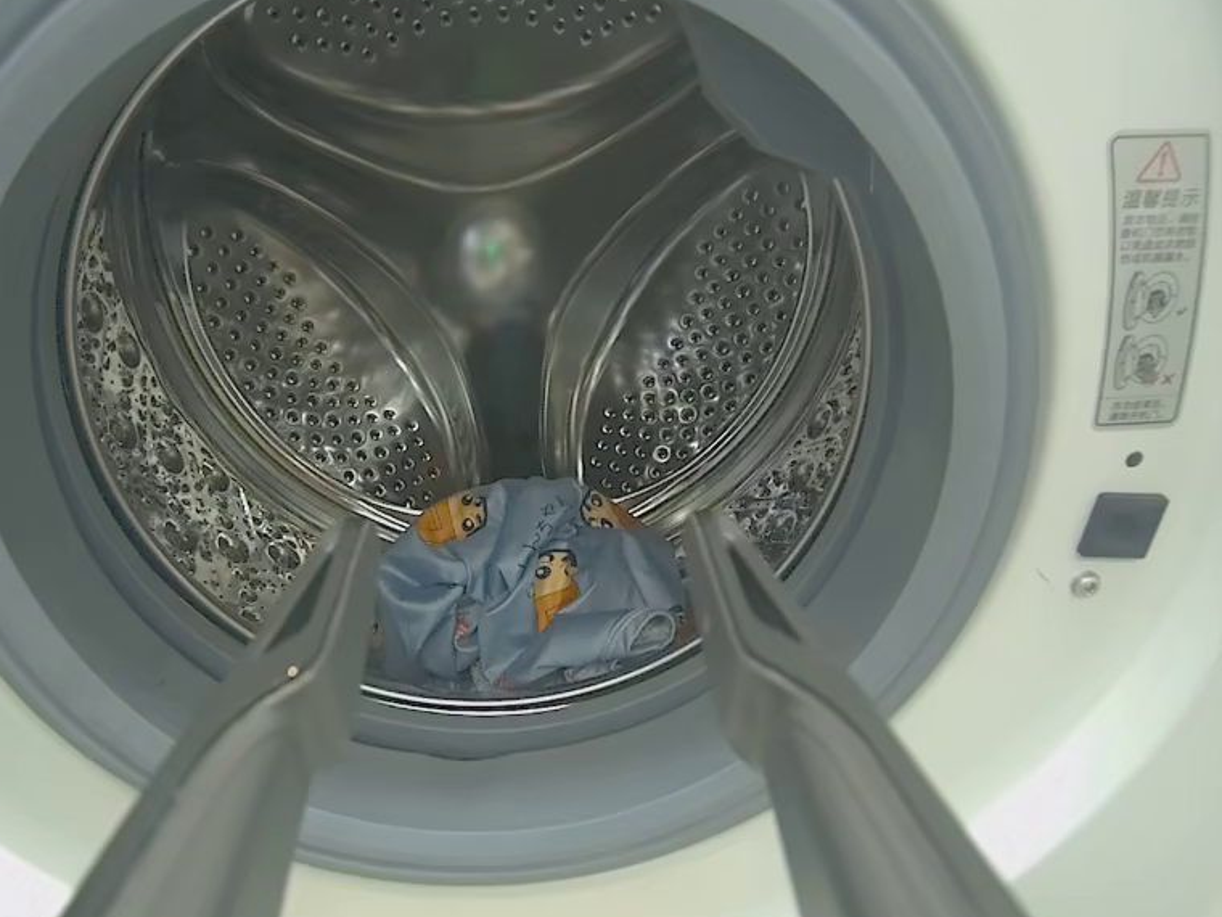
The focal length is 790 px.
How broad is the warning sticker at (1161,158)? 2.2 cm
